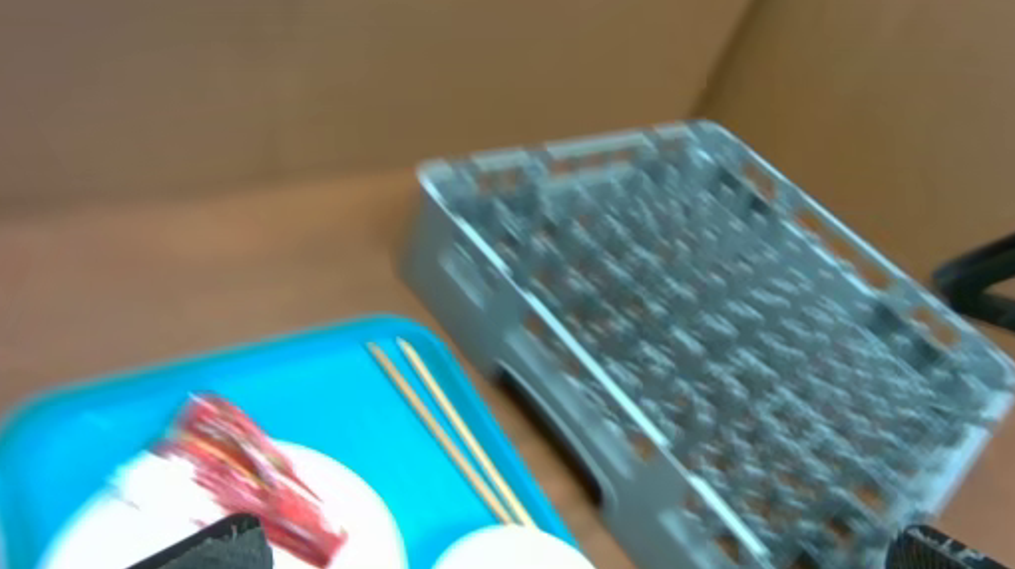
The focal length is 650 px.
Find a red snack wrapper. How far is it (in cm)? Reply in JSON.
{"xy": [245, 474], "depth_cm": 40.1}
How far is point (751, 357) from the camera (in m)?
0.684
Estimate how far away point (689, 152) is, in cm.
85.9
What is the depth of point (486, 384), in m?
0.567
